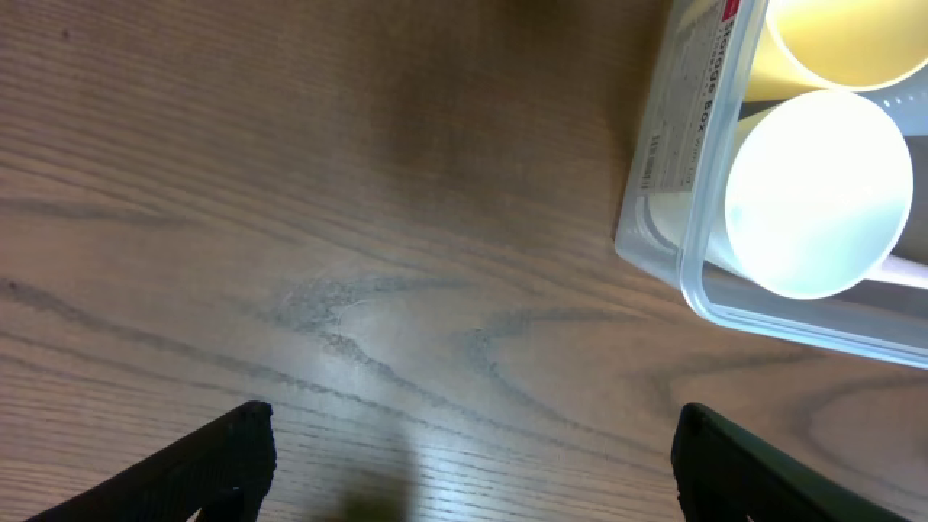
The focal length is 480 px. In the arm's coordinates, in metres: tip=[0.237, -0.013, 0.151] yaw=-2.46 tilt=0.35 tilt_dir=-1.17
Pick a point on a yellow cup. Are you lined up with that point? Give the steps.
Yellow cup: pixel (838, 44)
Going straight down, the gripper lands at: (435, 291)
Offset right in the image: about 0.162 m
Offset up in the image: about 0.114 m
Image right, in the arm's axes = (cos(yaw), sin(yaw)) = (cos(-2.46), sin(-2.46)) = (-0.777, -0.630)
Image up, in the arm's axes = (-sin(yaw), cos(yaw)) = (0.630, -0.777)
Move = offset right * image right + offset up * image up = 0.162 * (-0.777, -0.630) + 0.114 * (0.630, -0.777) = (-0.054, -0.191) m
New position = tip + move = (0.237, -0.013) + (-0.054, -0.191) = (0.183, -0.204) m
Length of the move = sqrt((-0.054)^2 + (-0.191)^2) = 0.198 m
Lined up (within 0.02 m)? 0.198 >= 0.02, so no
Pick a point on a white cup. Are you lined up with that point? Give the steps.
White cup: pixel (814, 215)
Going straight down, the gripper lands at: (435, 291)
Offset right in the image: about 0.145 m
Offset up in the image: about 0.044 m
Image right, in the arm's axes = (cos(yaw), sin(yaw)) = (cos(-2.46), sin(-2.46)) = (-0.777, -0.630)
Image up, in the arm's axes = (-sin(yaw), cos(yaw)) = (0.630, -0.777)
Move = offset right * image right + offset up * image up = 0.145 * (-0.777, -0.630) + 0.044 * (0.630, -0.777) = (-0.085, -0.126) m
New position = tip + move = (0.237, -0.013) + (-0.085, -0.126) = (0.152, -0.139) m
Length of the move = sqrt((-0.085)^2 + (-0.126)^2) = 0.152 m
Lined up (within 0.02 m)? 0.152 >= 0.02, so no
